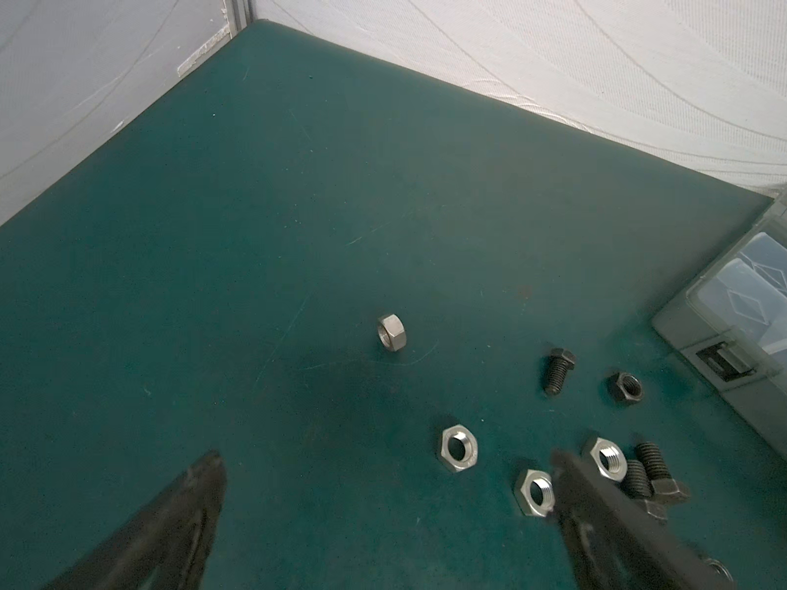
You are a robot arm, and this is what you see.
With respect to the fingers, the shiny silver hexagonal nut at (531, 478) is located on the right.
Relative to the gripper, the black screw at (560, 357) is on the right.
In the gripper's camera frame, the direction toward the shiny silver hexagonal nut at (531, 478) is down.
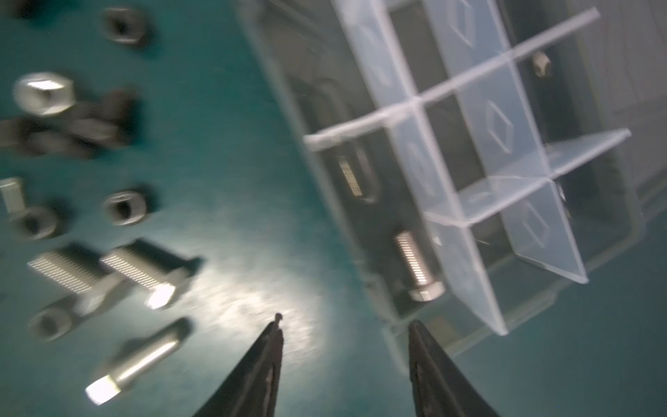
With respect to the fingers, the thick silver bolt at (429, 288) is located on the right.
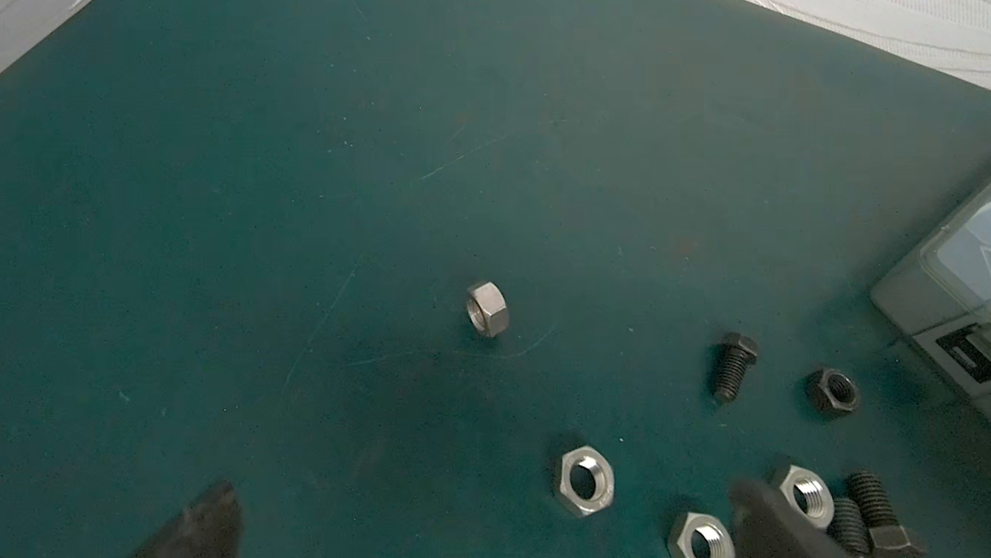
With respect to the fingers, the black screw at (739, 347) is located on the right.
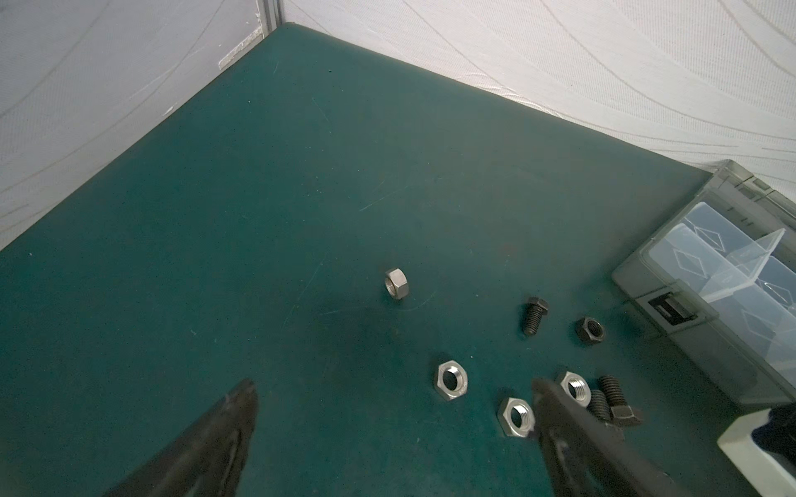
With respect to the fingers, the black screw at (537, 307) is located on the right.
